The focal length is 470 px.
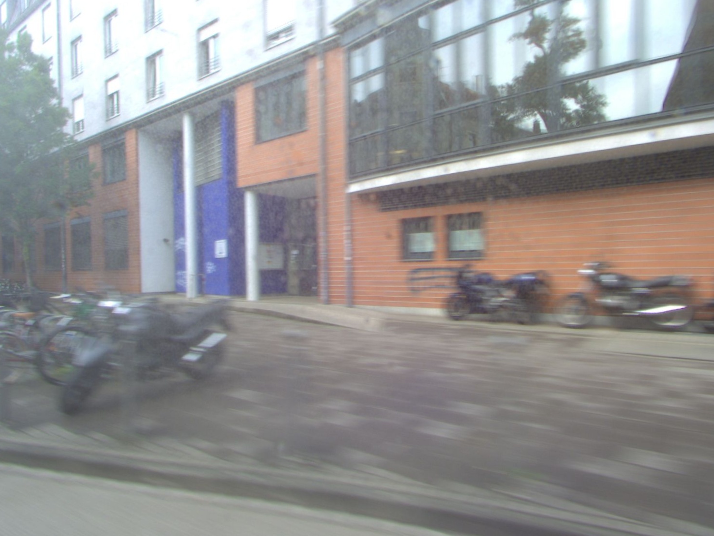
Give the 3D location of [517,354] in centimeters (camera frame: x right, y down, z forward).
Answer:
(235, 121, 694)

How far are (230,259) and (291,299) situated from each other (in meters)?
2.97

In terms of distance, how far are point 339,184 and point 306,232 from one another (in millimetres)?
5385

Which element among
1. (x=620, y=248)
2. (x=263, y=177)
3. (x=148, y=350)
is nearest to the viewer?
(x=148, y=350)

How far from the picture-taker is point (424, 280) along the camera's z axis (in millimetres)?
11614

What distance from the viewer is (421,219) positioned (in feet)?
38.9

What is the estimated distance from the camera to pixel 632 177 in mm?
8889

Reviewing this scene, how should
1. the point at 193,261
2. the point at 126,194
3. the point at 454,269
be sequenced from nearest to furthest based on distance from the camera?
the point at 454,269 < the point at 193,261 < the point at 126,194

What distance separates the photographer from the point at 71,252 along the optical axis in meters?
24.4

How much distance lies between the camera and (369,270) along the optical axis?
1263 centimetres

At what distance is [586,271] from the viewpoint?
8744 mm

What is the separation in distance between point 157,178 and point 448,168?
15.1 meters

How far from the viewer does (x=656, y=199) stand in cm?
866

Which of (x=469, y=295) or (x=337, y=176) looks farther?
(x=337, y=176)

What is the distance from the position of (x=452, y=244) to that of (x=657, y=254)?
4173 mm

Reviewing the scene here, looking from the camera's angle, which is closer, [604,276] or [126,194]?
[604,276]

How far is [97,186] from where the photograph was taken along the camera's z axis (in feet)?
73.6

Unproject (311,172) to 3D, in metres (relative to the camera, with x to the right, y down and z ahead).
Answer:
(-1.34, -2.67, 13.88)

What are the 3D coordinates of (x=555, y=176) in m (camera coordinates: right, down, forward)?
(4.03, -1.79, 9.75)

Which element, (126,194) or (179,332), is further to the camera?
(126,194)

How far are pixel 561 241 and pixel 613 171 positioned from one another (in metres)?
1.54

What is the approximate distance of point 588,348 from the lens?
7300 millimetres

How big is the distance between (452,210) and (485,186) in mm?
929
